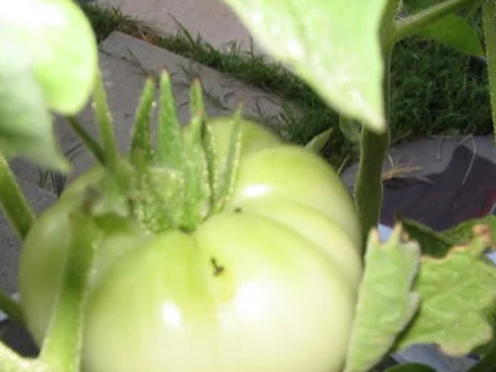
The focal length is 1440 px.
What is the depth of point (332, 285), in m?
0.35
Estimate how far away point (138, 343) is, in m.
0.34
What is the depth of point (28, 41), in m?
0.27
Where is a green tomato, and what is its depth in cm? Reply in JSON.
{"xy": [212, 294], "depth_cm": 34.8}
